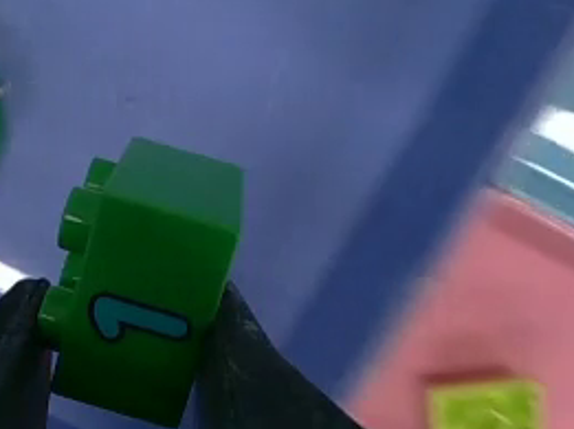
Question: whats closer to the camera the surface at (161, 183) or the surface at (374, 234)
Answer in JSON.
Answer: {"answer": "surface at (161, 183)"}

